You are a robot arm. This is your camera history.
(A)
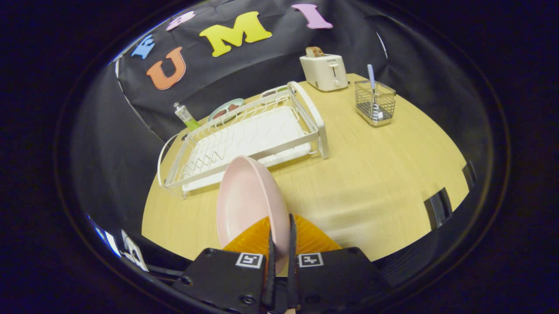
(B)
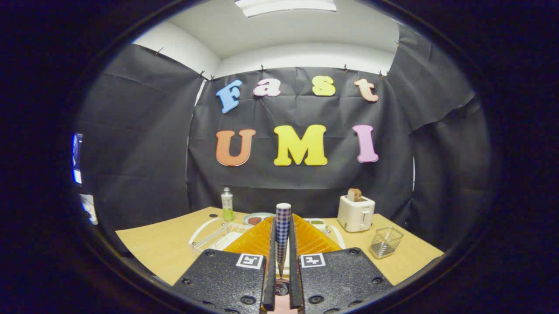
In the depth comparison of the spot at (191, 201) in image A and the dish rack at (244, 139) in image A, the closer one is the spot at (191, 201) in image A.
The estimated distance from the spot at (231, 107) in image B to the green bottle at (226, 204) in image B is 0.842 metres.
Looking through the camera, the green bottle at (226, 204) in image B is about 0.653 metres away.
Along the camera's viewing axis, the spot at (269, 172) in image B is 0.915 metres out.
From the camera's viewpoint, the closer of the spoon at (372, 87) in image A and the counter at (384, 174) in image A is the counter.
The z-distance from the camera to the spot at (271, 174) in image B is 0.911 metres.
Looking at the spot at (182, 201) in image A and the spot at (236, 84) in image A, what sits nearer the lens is the spot at (182, 201) in image A.
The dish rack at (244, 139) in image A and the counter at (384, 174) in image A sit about 0.369 metres from each other.
